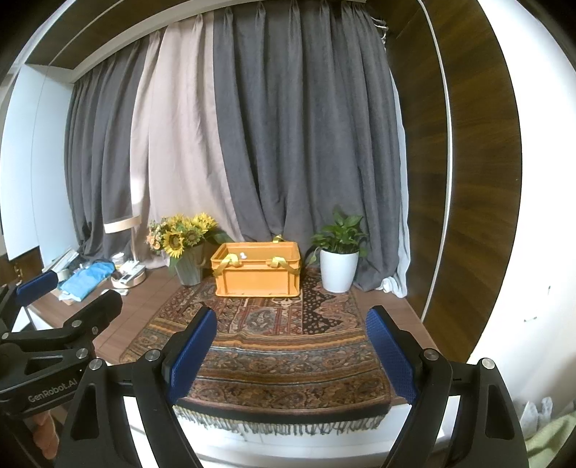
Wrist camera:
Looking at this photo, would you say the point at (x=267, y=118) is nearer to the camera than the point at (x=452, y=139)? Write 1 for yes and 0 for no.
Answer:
0
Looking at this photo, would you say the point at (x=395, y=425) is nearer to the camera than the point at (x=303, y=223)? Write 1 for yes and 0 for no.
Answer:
1
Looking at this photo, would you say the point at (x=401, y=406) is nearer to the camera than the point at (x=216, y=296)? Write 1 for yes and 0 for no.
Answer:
1
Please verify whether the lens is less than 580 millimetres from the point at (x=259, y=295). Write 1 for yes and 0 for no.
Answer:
0
